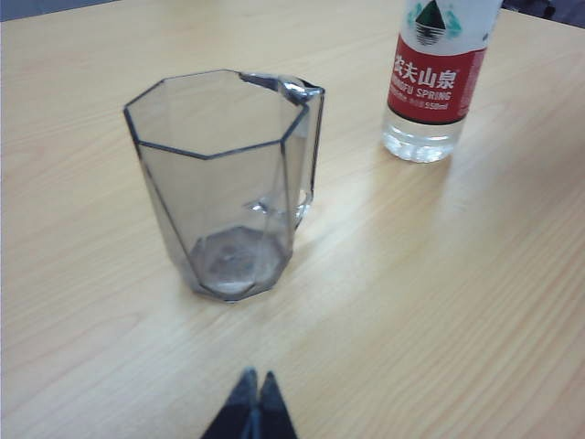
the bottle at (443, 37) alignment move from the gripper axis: right: 0.102 m and up: 0.052 m
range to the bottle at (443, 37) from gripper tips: 0.264 m
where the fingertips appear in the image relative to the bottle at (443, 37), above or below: below
